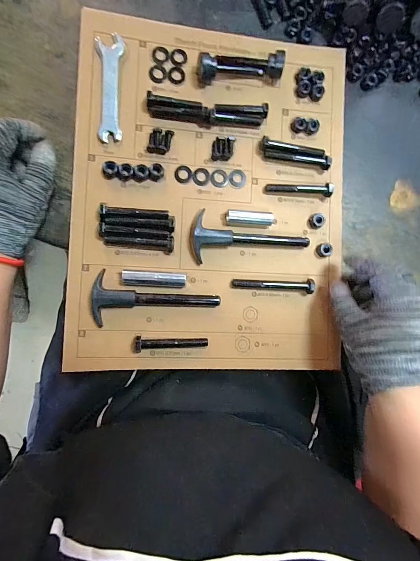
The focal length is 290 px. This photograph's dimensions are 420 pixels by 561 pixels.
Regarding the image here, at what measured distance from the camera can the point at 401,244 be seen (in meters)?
0.36

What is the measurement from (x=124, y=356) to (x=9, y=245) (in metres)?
0.15

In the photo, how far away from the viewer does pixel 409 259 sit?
356 millimetres

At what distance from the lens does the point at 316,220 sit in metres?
0.33

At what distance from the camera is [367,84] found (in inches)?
13.87

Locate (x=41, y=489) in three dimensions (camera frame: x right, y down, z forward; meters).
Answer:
(-0.098, 0.122, 0.168)

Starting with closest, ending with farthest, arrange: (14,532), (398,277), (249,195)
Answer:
(14,532) → (398,277) → (249,195)

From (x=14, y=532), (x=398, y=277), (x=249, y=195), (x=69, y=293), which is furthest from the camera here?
(x=249, y=195)

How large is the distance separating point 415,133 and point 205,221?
0.30 metres

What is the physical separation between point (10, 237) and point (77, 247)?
0.06 metres

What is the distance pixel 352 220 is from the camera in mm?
347

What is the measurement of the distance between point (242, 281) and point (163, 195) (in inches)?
5.03

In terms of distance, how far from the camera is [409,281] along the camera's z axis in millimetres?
267

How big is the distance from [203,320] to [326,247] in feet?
0.53

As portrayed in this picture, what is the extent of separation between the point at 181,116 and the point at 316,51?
0.19m

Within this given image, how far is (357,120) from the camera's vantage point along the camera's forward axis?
350 millimetres

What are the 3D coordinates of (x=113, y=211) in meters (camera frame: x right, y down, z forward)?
(-0.099, -0.071, 0.296)

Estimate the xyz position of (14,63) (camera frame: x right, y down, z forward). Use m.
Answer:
(-0.207, -0.229, 0.305)

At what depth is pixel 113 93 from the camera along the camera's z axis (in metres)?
0.31

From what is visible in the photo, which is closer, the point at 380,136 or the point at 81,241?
the point at 81,241

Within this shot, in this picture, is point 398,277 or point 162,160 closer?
point 398,277

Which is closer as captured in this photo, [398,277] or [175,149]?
[398,277]

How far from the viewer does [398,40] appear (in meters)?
0.34
